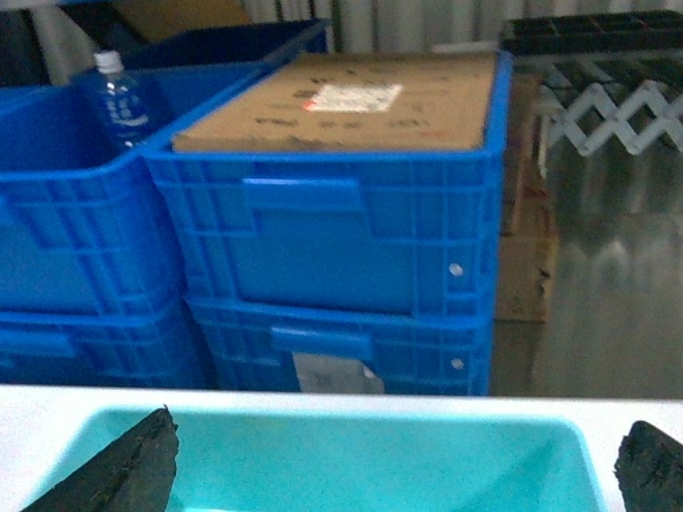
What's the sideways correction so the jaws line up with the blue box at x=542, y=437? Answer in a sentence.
With respect to the gripper tips, the lateral displacement of the blue box at x=542, y=437 is 0.107 meters to the right.

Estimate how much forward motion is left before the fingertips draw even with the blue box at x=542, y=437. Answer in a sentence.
In the gripper's forward direction, the gap from the tips to the blue box at x=542, y=437 measures 0.170 meters.

